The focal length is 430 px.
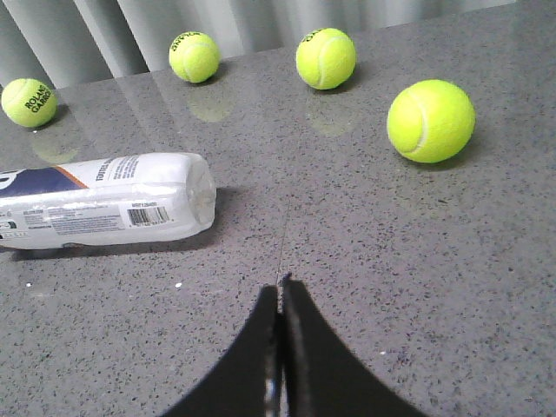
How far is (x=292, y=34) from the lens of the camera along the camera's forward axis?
0.640 metres

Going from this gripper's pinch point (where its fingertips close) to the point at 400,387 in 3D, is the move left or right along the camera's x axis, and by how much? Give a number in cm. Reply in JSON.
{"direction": "right", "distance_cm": 6.6}

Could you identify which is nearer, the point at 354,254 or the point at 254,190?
the point at 354,254

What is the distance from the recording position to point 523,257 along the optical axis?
0.277 metres

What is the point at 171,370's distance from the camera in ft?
0.908

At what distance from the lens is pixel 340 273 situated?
0.301 m

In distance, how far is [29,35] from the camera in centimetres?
67.3

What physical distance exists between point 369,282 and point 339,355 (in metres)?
0.220

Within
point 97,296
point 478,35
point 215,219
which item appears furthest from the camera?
point 478,35

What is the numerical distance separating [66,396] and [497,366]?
0.864ft

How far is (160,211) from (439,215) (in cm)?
21.1

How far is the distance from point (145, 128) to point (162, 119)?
24 mm

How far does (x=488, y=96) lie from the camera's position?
41.5 centimetres

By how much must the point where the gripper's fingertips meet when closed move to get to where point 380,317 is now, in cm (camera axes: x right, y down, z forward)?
(6.3, 4.3, 15.3)

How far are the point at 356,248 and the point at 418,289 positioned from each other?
54mm

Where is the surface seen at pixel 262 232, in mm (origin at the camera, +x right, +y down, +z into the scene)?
(-10, 28, 350)

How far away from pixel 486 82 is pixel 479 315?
27.5 centimetres

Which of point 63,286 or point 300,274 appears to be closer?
point 300,274

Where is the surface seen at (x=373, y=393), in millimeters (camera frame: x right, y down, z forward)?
(15, 30, 66)

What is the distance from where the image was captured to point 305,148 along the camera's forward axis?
0.423 meters

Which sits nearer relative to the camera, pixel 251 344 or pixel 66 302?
pixel 251 344

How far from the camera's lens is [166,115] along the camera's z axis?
0.549 metres

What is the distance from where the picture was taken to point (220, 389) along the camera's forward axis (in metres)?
0.068

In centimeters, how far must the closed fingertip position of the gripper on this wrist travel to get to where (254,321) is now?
2.7

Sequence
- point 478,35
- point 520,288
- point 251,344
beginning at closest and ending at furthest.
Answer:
point 251,344 < point 520,288 < point 478,35

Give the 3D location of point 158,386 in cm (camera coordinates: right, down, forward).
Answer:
(-7.3, 11.8, 27.1)

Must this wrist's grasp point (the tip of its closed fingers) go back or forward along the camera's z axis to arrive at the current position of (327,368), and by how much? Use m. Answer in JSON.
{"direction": "back", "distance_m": 0.043}
